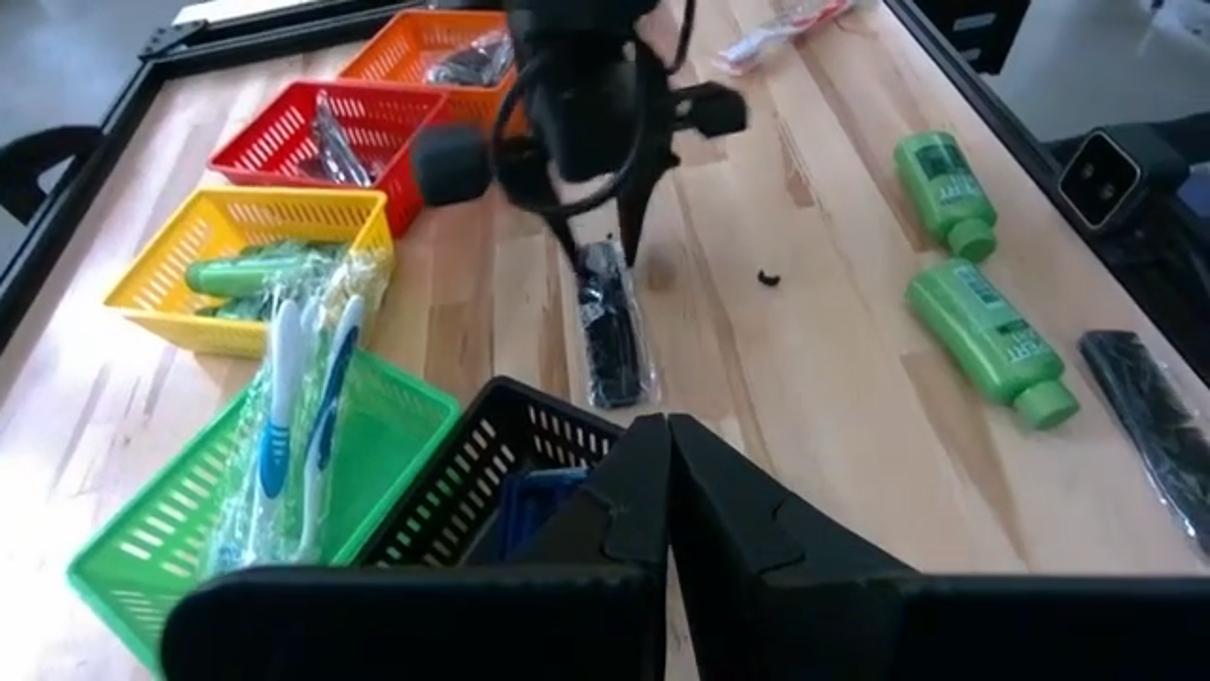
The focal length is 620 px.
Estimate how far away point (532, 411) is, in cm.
29.9
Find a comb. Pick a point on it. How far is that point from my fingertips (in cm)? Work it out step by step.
Where the fingertips would meet: pixel (665, 453), depth ~ 11.0 cm
Comb: pixel (609, 331), depth ~ 36.0 cm
Ahead = object depth - fingertip depth = 36.0 - 11.0 = 25.0 cm
Right of the fingertips ~ -0.9 cm
Down from the fingertips ~ -2.7 cm
Straight-line distance = sqrt(ahead**2 + right**2 + down**2) = sqrt(25.0**2 + (-0.9)**2 + (-2.7)**2) = 25.2 cm
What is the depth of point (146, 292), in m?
0.395
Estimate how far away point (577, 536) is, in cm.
6.4
